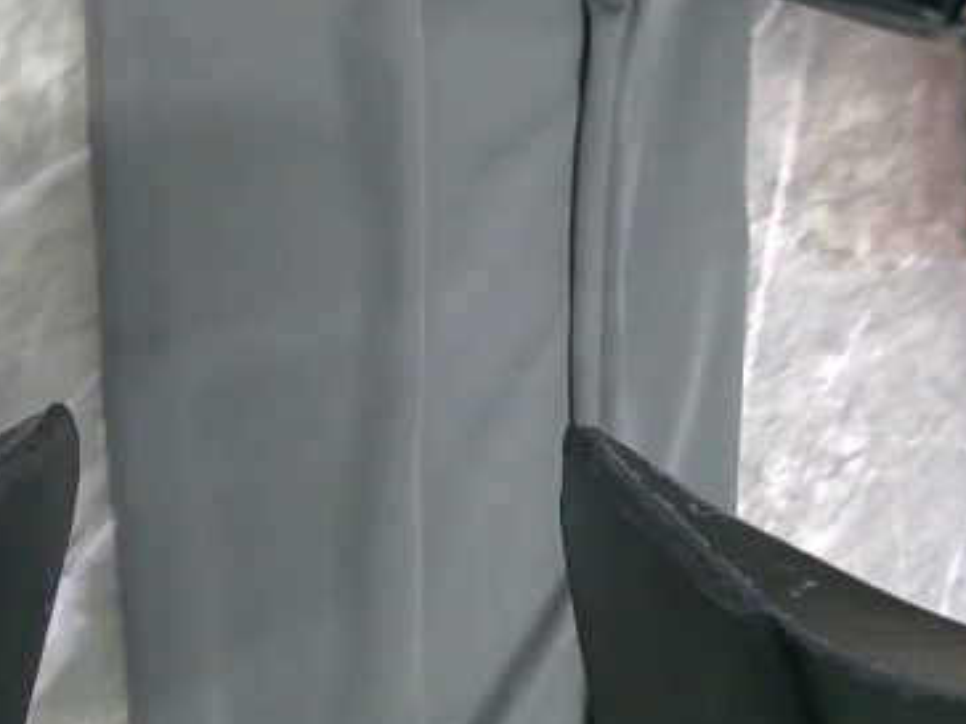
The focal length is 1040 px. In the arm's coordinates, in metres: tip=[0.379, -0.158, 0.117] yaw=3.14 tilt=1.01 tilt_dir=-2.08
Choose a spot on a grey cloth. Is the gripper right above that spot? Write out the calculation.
Grey cloth: pixel (417, 54)
Where the gripper would land: (49, 376)
Offset right in the picture ≈ 0.102 m
Offset up in the picture ≈ 0.083 m
Picture right, in the arm's axes = (cos(yaw), sin(yaw)) = (cos(3.14), sin(3.14)) = (-1.000, 0.002)
Picture up, in the arm's axes = (-sin(yaw), cos(yaw)) = (-0.002, -1.000)
Move = offset right × picture right + offset up × picture up = 0.102 × (-1.000, 0.002) + 0.083 × (-0.002, -1.000) = (-0.102, -0.083) m
Goal = tip + move = (0.379, -0.158) + (-0.102, -0.083) = (0.277, -0.241) m
Length of the move = √((-0.102)² + (-0.083)²) = 0.132 m
Lined up (within 0.02 m)? 0.132 ≥ 0.02, so no
